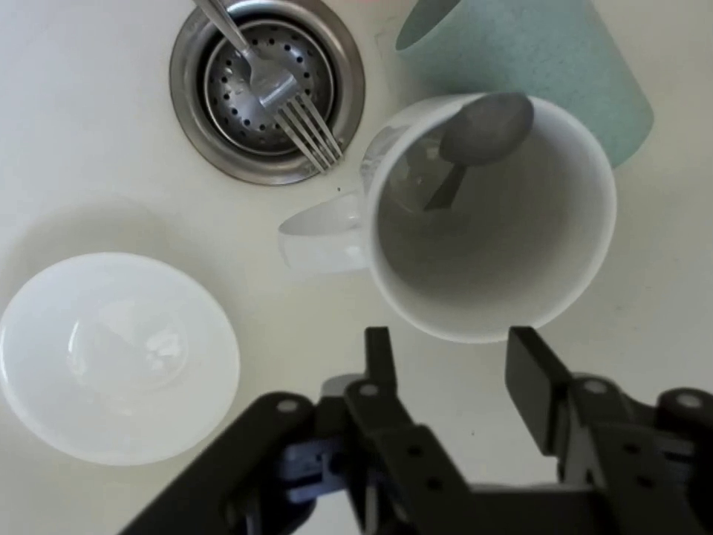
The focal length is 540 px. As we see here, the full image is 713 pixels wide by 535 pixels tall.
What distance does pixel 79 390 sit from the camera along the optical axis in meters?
0.34

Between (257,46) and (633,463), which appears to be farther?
(257,46)

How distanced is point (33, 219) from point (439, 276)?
24.5 centimetres

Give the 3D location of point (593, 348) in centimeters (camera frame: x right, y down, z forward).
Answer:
(17.6, 6.0, 40.5)

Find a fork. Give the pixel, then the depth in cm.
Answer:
(274, 85), 32.7 cm

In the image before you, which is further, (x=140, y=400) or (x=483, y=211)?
(x=140, y=400)

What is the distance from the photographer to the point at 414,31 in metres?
0.29

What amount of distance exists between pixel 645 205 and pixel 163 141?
0.32 m

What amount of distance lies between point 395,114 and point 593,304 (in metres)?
0.20

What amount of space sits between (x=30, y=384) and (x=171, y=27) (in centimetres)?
23.1

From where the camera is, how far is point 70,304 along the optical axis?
336 millimetres

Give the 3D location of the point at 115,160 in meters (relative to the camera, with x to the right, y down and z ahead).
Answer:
(-0.146, -0.065, 0.331)

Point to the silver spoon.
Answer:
[489, 128]

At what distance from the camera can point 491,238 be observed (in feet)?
0.98

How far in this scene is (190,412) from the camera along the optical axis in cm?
10.6

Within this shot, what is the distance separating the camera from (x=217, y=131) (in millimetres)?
340

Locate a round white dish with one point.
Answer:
[118,364]

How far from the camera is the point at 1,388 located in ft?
1.08

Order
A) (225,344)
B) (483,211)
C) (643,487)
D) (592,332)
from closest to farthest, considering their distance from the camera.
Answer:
(643,487) → (483,211) → (225,344) → (592,332)

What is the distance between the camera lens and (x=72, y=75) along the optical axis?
0.32 meters

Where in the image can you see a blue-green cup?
(534, 70)
